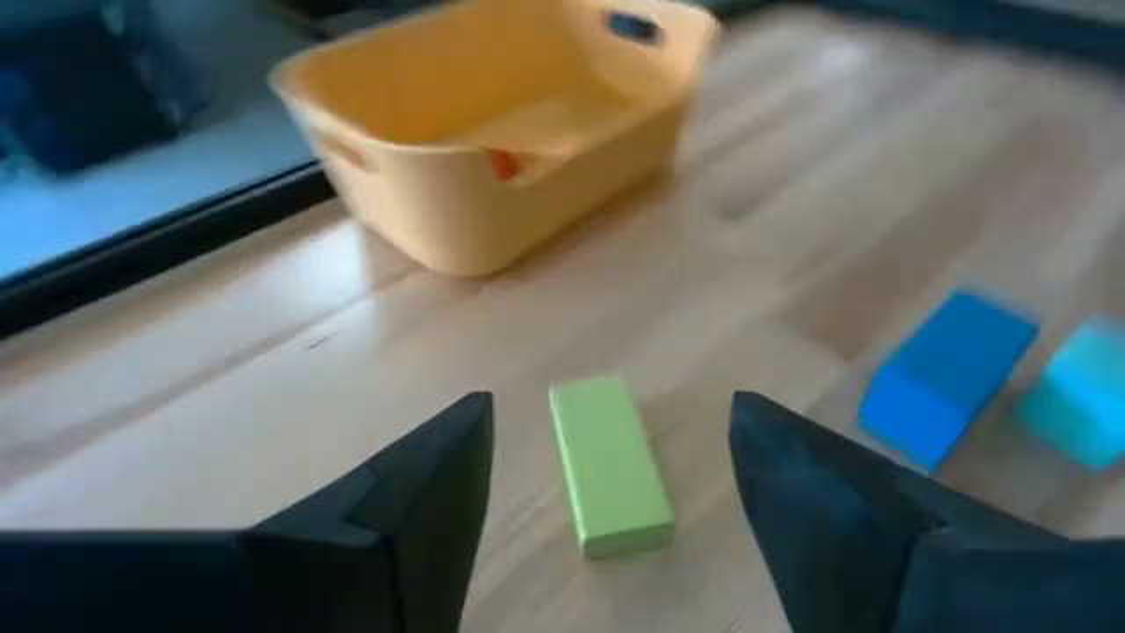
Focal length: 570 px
Q: Looking at this picture, how long is the green block?
A: 6.3 cm
Q: What's the green block's width?
A: 3.1 cm
